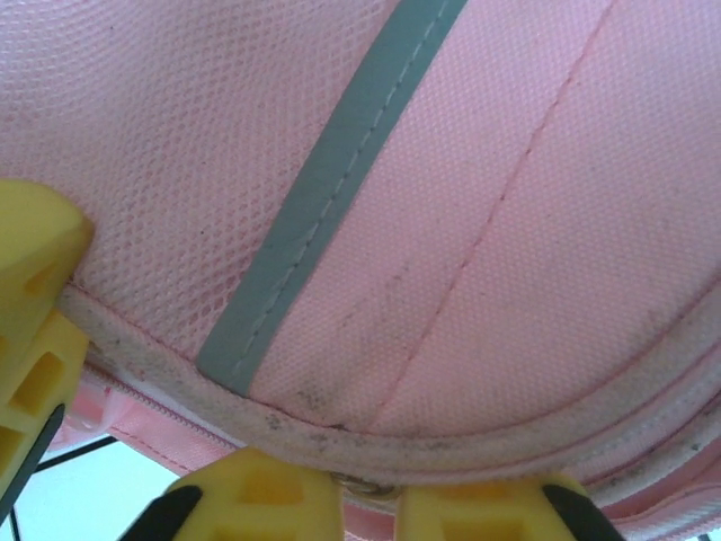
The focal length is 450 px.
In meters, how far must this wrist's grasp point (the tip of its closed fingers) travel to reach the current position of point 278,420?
0.027

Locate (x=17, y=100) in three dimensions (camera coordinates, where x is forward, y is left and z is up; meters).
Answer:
(0.087, 0.067, 0.034)

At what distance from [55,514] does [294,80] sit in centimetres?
25.2

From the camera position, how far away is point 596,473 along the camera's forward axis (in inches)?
2.96

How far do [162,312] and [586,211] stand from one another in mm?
74

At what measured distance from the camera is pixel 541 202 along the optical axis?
0.239 ft

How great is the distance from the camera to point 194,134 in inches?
3.25

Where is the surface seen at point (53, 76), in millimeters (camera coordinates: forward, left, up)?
(88, 61, 40)

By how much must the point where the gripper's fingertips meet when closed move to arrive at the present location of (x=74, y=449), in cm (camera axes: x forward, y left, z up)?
(13.0, 14.7, -5.4)

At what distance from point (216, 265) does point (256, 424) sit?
0.093ft

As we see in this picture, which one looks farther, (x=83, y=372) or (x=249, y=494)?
(x=83, y=372)

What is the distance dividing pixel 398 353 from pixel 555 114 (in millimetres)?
47

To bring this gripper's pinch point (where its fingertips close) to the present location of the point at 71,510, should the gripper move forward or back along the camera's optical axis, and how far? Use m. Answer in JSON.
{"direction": "forward", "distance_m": 0.126}

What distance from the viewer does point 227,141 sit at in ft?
0.267

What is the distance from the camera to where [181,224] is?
3.14 inches

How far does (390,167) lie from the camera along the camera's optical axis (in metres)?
0.075

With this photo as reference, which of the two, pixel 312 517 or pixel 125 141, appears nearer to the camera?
pixel 312 517

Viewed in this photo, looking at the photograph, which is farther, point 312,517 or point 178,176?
point 178,176

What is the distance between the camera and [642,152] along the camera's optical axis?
72 millimetres

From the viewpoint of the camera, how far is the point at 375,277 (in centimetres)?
7.5

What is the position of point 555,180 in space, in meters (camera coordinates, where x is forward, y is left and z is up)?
(0.073, -0.032, 0.016)

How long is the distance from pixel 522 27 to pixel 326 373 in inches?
2.63

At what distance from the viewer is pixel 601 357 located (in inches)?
2.75

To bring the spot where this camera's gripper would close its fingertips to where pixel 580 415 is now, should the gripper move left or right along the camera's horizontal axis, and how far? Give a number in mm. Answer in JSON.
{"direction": "right", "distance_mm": 32}
